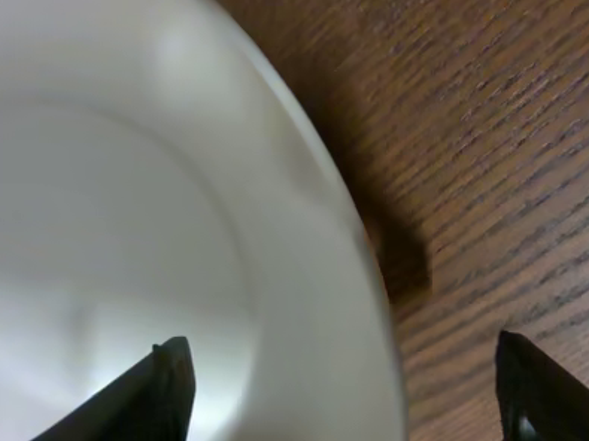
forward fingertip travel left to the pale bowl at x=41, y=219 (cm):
4.5
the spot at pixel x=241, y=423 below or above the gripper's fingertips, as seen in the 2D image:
below
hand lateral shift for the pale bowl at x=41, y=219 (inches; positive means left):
3.2
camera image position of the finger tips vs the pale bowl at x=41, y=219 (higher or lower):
lower
